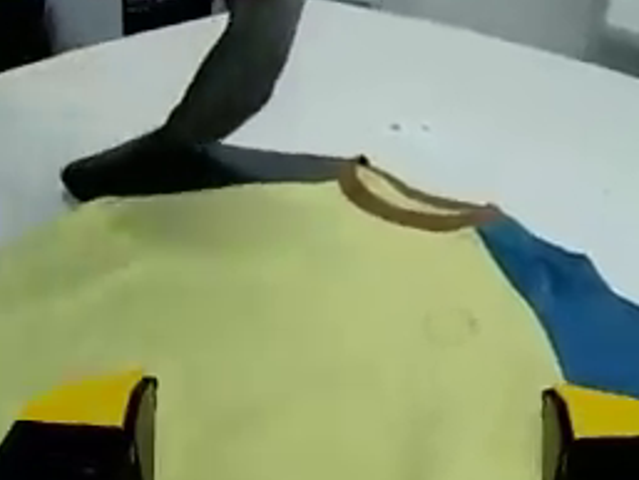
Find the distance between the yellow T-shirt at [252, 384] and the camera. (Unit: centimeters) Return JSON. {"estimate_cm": 25.7}
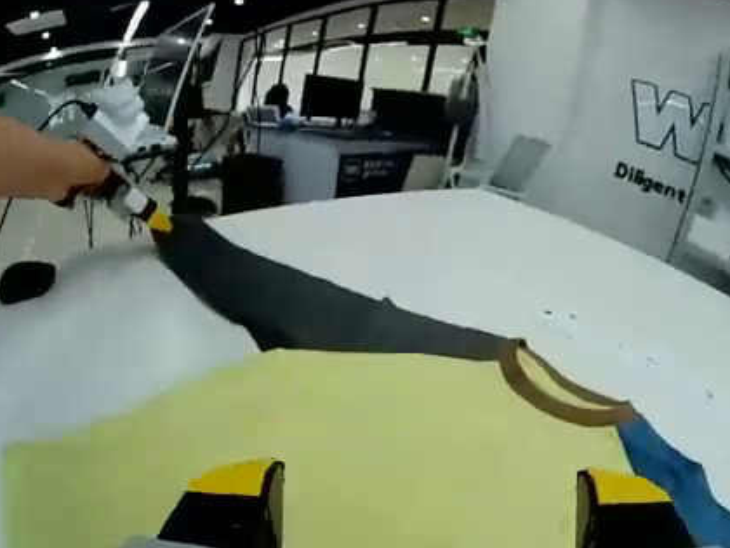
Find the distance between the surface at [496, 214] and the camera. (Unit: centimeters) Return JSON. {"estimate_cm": 79.3}
